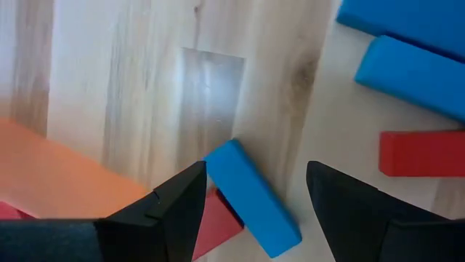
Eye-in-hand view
Gripper direction (vertical, image) to get away from the blue block near x=251, y=200: up.
Gripper direction (vertical, image) to get closer to the red block near x=218, y=221: down.
In image coordinates, the gripper lies on the following side of the red block near x=218, y=221: right.
